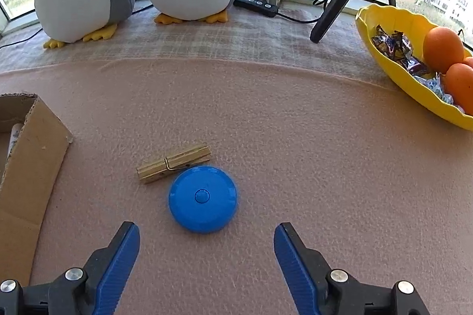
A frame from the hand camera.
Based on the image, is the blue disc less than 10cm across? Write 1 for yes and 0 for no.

1

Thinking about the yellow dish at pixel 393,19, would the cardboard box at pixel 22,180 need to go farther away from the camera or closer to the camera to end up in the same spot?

farther

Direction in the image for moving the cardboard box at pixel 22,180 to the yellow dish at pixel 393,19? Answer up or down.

up

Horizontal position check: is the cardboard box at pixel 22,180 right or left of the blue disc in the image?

left

